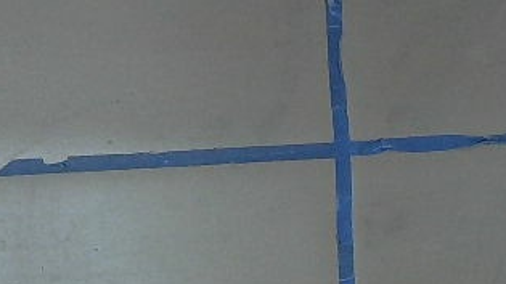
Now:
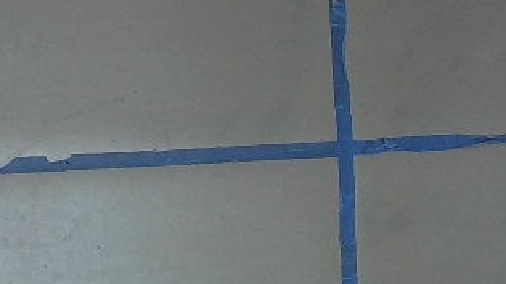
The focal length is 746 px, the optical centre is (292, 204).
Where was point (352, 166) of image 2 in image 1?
[349, 167]
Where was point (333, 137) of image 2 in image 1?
[330, 138]
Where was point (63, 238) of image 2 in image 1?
[61, 240]
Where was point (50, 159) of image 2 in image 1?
[47, 161]
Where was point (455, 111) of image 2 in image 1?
[452, 112]
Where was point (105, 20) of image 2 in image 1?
[101, 22]
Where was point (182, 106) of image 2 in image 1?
[179, 108]
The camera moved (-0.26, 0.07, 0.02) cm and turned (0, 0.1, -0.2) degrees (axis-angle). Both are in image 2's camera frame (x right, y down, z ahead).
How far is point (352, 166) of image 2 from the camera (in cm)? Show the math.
In image 1: (349, 167)
Lens distortion: small
Without the rotation = (349, 167) rotated by (0, -0.1, 0.2) degrees = (348, 167)
Shift in x = 348 - 352 = -4 px, too small to triangulate
Estimated depth ~ 47.7 cm
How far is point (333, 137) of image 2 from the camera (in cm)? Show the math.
In image 1: (330, 138)
Lens distortion: small
Without the rotation = (330, 138) rotated by (0, -0.1, 0.2) degrees = (329, 138)
Shift in x = 329 - 333 = -4 px, too small to triangulate
Estimated depth ~ 47.4 cm
